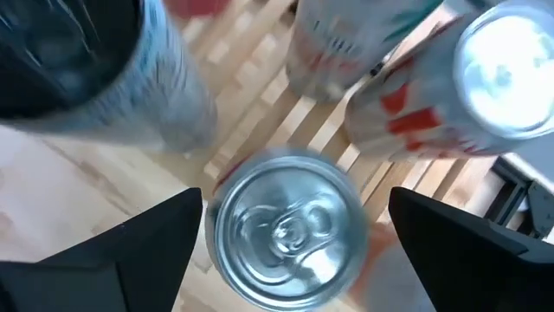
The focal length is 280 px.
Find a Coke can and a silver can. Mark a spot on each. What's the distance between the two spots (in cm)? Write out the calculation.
Coke can: at (459, 103), depth ~ 10.8 cm
Silver can: at (287, 225), depth ~ 9.5 cm
Difference in the image plane ~ 8.0 cm
Depth difference = 10.8 - 9.5 = 1.3 cm
Total distance = sqrt(difference in the image plane**2 + depth difference**2) = sqrt(8.0**2 + 1.3**2) = 8.1 cm
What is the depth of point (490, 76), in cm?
10.7
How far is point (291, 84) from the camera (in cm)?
22.2
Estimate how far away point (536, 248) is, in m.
0.062
